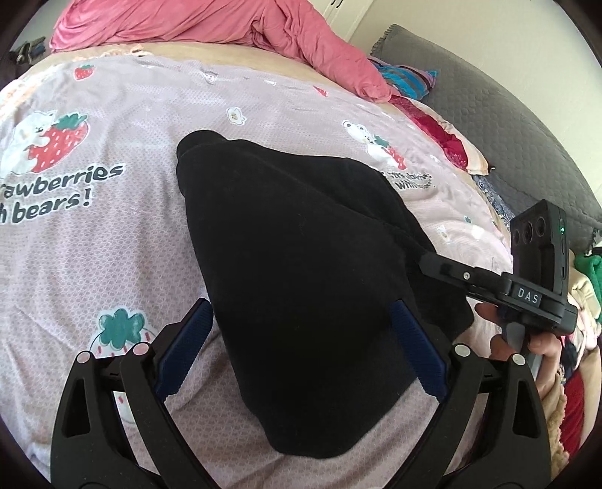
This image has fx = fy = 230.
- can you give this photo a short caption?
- gripper over black fabric on a bed
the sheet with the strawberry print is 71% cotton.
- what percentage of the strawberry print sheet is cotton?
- the strawberry print sheet is 71% cotton.
- Pixel x=173, y=262 — depth? A rough figure will do.
- 15 cm.
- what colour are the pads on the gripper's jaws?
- dark blue
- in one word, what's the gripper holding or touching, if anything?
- nothing
